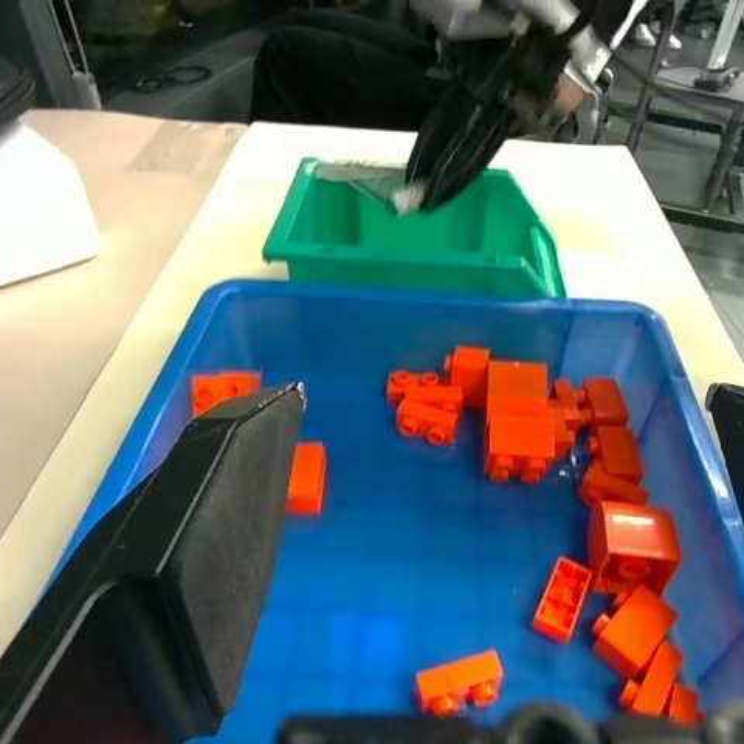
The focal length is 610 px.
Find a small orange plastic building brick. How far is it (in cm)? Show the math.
Pixel: (450, 685)
Opposite edges: (419, 698), (503, 672)
Span in pixels = √((503 − 419)² + (698 − 672)²) = 88 px
True span ≈ 3.0 cm
Depth = focal length × true span ÷ span in pixels = 610 × 3.0 ÷ 88 = 20.8 cm
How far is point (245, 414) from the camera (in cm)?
8.1
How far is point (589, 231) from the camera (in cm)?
50.5
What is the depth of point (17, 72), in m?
0.387
